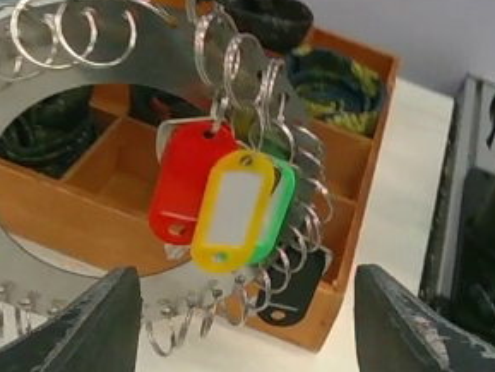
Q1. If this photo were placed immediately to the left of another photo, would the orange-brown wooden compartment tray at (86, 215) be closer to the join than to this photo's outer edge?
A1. no

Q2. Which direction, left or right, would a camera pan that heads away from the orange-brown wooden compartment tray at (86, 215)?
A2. right

